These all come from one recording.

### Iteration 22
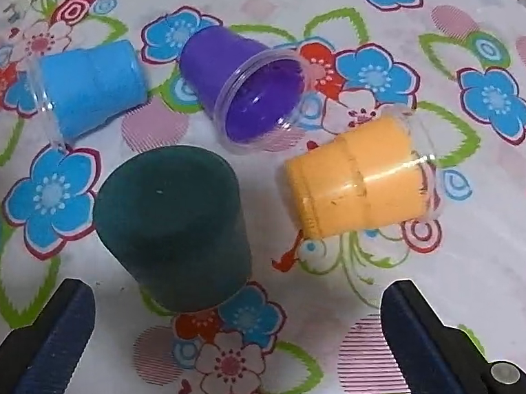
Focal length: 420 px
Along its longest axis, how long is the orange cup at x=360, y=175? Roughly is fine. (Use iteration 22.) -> 3 inches

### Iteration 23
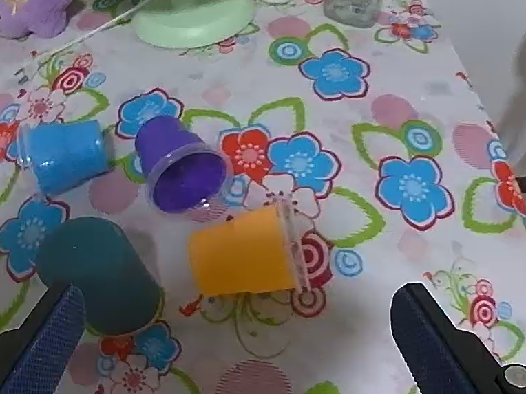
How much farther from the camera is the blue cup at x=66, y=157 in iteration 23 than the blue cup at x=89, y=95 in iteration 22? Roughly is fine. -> 3 inches
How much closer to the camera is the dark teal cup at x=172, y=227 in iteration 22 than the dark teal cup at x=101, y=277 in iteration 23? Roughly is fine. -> 3 inches
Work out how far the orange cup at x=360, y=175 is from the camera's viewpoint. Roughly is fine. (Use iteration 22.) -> 9 inches
